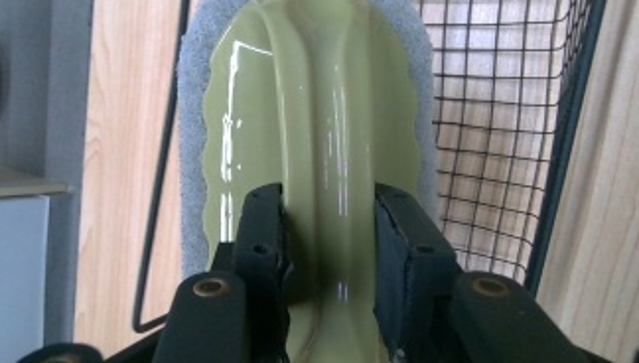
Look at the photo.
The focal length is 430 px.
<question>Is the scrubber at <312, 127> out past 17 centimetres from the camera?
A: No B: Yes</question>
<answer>A</answer>
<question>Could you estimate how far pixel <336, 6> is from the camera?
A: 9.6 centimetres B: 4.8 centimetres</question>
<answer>A</answer>
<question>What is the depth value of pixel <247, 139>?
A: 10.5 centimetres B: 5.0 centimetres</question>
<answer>A</answer>
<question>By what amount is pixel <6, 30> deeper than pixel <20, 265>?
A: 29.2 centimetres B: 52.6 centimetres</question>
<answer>A</answer>
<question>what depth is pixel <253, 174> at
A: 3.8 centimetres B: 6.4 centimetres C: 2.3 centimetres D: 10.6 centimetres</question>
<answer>D</answer>
